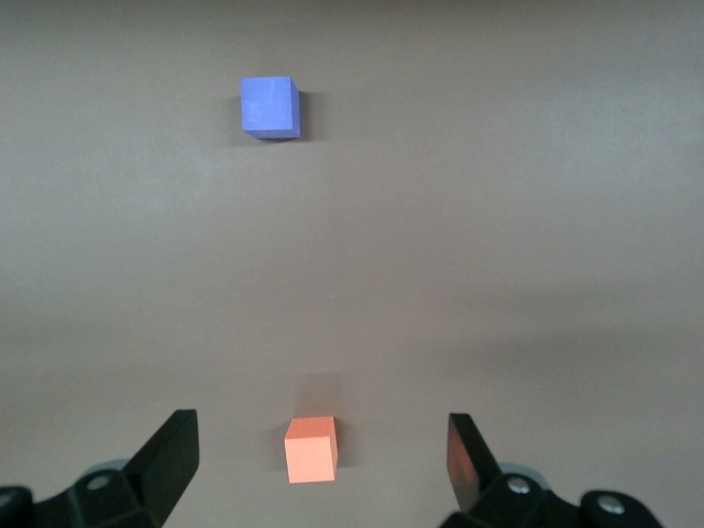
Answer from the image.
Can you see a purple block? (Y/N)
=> Y.
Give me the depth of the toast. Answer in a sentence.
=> I can't see the toast here.
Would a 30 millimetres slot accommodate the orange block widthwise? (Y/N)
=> N.
